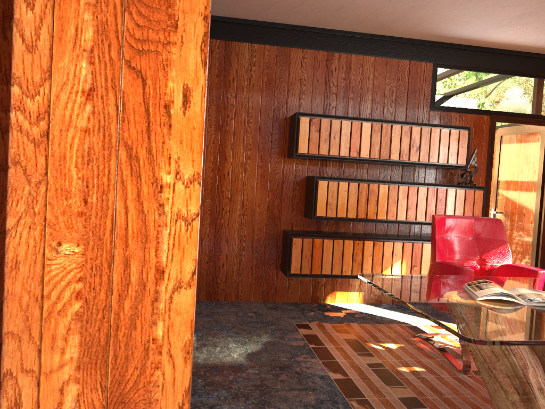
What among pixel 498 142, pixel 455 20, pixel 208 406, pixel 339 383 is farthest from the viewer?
pixel 498 142

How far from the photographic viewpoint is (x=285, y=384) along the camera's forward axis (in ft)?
8.62

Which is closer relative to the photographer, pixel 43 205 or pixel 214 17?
pixel 43 205

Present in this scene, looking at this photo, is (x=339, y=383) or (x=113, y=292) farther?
(x=339, y=383)

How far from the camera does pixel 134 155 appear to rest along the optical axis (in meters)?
0.86

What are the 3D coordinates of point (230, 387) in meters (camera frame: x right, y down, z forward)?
(-0.23, 0.99, 2.55)

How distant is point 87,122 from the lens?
84cm

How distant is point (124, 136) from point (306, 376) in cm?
226

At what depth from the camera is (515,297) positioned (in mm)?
2221

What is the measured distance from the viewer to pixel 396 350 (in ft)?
10.8

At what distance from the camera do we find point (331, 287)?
179 inches

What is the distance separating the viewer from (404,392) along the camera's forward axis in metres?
2.61

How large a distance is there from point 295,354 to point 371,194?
1718 millimetres

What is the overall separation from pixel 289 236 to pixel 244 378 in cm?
165

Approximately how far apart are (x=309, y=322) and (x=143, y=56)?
329 centimetres

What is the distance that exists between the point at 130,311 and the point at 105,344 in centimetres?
7

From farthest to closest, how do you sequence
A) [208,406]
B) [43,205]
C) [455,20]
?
[455,20] → [208,406] → [43,205]

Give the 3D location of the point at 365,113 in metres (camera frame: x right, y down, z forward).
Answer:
(0.89, -0.87, 4.51)

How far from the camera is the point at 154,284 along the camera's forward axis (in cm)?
88

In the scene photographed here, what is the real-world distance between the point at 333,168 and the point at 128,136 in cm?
373

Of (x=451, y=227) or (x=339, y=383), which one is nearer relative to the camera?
(x=339, y=383)

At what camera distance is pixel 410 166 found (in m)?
4.50

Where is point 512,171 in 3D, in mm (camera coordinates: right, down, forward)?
(2692, -373, 5287)
